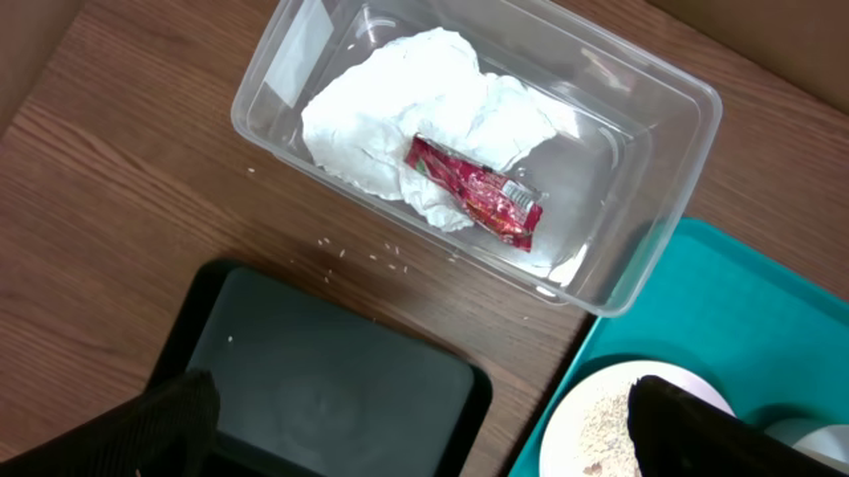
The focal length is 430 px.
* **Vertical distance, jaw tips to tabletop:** 30.9 cm
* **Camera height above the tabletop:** 40.5 cm
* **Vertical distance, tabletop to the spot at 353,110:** 2.3 cm
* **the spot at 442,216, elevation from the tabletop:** 2.1 cm
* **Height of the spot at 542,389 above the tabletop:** 0.0 cm
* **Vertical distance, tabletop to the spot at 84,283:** 0.0 cm
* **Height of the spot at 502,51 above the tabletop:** 1.9 cm
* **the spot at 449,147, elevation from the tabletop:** 2.6 cm
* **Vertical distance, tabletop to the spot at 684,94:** 9.6 cm
